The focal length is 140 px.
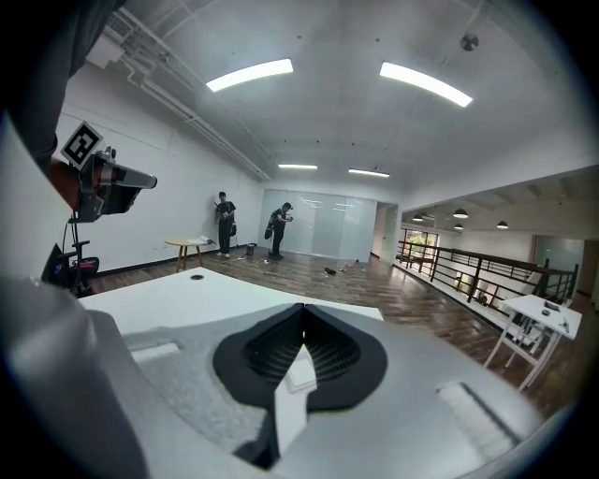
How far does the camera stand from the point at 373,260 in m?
5.167

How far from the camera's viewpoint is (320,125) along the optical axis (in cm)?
295.6

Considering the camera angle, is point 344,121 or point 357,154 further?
point 357,154

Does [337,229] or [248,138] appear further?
[337,229]

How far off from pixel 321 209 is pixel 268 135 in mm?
2873

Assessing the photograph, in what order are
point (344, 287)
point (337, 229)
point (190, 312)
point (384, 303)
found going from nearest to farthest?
1. point (190, 312)
2. point (384, 303)
3. point (344, 287)
4. point (337, 229)

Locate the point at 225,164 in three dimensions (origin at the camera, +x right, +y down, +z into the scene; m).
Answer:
(-2.064, -1.989, 3.162)

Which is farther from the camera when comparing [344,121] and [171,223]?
[344,121]

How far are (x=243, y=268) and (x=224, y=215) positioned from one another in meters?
1.440

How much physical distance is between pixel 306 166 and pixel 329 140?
1.021 meters

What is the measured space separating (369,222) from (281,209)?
2973 millimetres

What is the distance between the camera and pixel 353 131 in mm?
2955

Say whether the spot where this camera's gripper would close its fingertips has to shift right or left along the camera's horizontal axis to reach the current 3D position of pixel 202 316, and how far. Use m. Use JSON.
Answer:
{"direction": "left", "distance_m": 0.270}

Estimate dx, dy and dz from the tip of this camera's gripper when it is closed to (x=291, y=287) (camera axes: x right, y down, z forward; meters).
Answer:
(-0.207, 0.713, 2.145)

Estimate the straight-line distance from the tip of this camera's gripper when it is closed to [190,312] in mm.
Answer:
396

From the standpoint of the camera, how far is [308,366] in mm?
234

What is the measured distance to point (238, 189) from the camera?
3.902 metres

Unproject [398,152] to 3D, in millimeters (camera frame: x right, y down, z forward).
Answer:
(2675, -2543, 3264)

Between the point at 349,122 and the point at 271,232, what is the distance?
11.091ft

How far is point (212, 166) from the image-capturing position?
2803 millimetres

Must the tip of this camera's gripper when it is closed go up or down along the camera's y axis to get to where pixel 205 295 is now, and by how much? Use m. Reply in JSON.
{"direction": "down", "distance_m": 0.135}

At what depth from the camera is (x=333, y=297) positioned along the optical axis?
2043 millimetres

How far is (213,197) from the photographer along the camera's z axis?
3074 mm

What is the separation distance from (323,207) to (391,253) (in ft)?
9.528

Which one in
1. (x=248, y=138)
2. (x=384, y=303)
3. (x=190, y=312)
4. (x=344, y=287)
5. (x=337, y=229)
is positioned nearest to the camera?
(x=190, y=312)

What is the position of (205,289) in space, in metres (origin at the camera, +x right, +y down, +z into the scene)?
(-0.366, 0.181, 0.450)

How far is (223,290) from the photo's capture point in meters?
0.475
